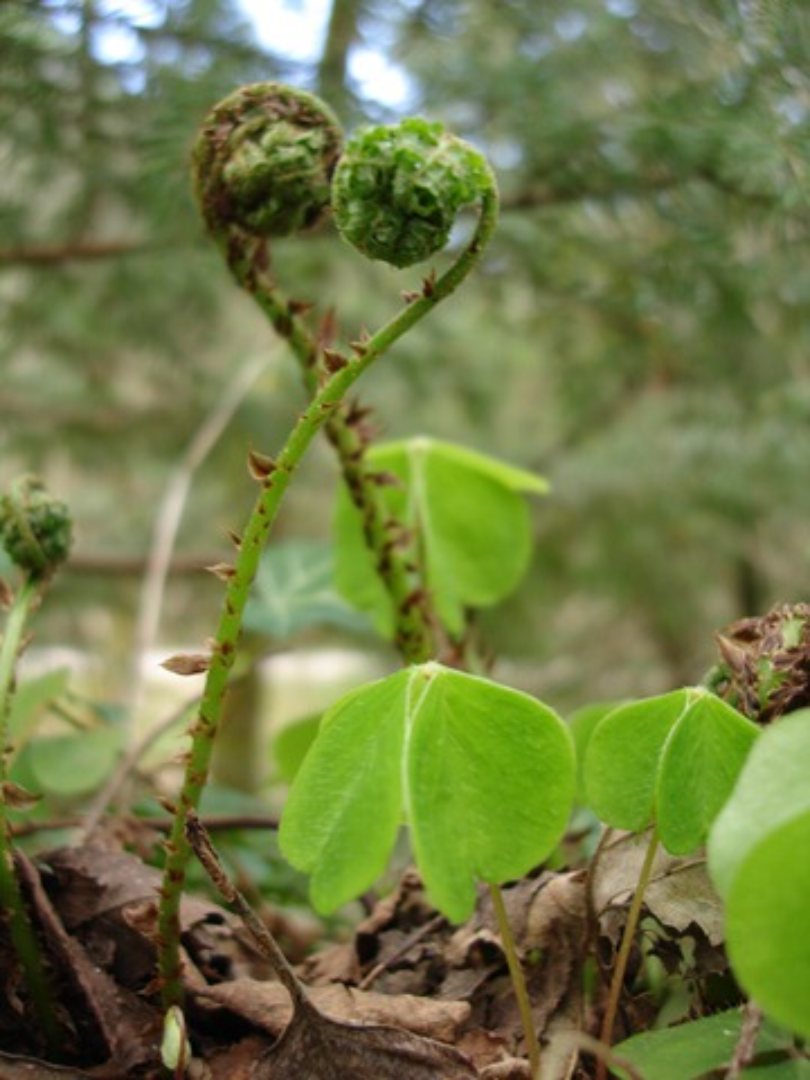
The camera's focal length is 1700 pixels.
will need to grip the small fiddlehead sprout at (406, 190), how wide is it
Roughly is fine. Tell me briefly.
I'd estimate 0.02m.
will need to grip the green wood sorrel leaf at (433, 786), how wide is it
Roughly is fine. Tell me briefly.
I'd estimate 0.04m.
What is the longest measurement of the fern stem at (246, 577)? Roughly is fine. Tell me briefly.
I'd put the fern stem at (246, 577) at 0.10m.
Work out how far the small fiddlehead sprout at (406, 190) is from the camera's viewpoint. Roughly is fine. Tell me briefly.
The small fiddlehead sprout at (406, 190) sits about 0.20m away.
